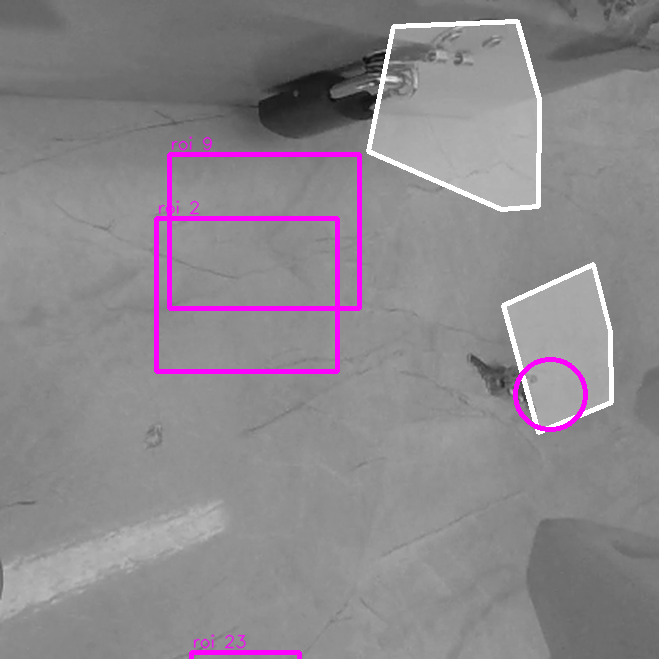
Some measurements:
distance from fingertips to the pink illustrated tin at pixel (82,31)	101 mm
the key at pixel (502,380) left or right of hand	Right
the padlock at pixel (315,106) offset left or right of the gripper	Right: 16 mm
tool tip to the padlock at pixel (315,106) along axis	115 mm
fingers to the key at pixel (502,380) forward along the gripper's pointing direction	172 mm
